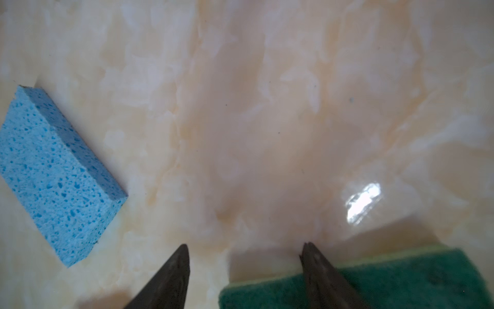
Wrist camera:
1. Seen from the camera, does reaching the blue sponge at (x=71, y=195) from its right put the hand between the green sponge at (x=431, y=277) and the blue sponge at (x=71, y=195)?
yes
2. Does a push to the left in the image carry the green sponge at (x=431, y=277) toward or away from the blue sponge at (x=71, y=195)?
toward
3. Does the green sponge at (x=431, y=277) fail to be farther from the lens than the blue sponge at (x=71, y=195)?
yes
